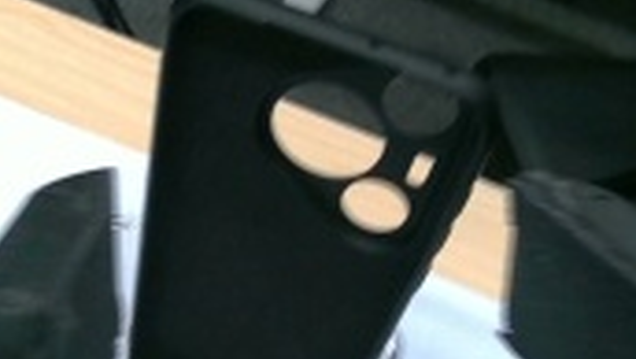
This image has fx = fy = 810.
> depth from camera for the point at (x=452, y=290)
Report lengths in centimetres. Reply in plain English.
From where the picture was taken, the point at (x=452, y=290) is about 35.5 centimetres away.
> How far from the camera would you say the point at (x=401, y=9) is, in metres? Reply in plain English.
The point at (x=401, y=9) is at a depth of 1.704 metres.
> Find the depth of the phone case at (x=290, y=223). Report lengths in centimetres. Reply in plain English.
The range from the camera to the phone case at (x=290, y=223) is 21.6 centimetres.
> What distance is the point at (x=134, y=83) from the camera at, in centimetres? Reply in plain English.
Relative to the camera, the point at (x=134, y=83) sits at a depth of 43.3 centimetres.
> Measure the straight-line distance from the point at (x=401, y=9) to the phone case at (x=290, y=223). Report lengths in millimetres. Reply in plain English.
As the crow flies, the point at (x=401, y=9) to the phone case at (x=290, y=223) is 1543 millimetres.
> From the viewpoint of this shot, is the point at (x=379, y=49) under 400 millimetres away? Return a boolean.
true
